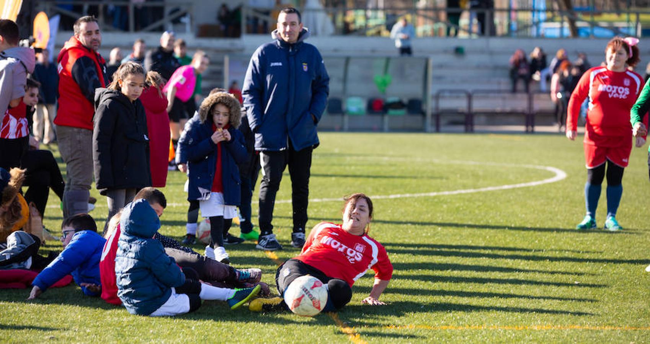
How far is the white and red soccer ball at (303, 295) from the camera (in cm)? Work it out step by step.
Edges: (284, 295), (328, 295)
Actual span ≈ 29.5 cm
Span in pixels = 328 − 284 = 44 px
Focal length ≈ 1660 px
Distance from the camera = focal length × actual span / span in pixels = 1660 × 29.5 / 44 = 1113.0 cm
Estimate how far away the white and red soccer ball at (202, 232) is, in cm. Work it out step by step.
Edges: (204, 218), (205, 243)
Actual span ≈ 25.0 cm
Span in pixels = √((205 − 204)² + (243 − 218)²) = 25 px
Distance from the camera = focal length × actual span / span in pixels = 1660 × 25.0 / 25 = 1660.0 cm
